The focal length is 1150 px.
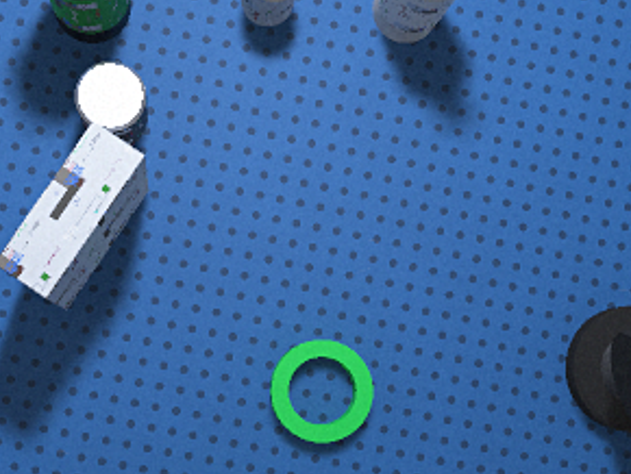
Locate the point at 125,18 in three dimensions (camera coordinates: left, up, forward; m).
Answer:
(0.213, 0.244, 1.290)

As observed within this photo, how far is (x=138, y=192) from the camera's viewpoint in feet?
3.981

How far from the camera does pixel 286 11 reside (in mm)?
1298

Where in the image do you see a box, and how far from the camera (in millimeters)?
(77, 216), 1067 millimeters

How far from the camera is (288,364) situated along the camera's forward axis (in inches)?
50.06

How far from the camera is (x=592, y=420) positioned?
1.333 meters

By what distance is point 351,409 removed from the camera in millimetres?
1275

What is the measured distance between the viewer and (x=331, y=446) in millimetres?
1292

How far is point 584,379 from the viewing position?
130.1cm

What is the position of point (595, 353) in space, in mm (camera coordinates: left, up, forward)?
(-311, -131, 1306)

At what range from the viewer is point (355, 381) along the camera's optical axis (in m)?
1.279
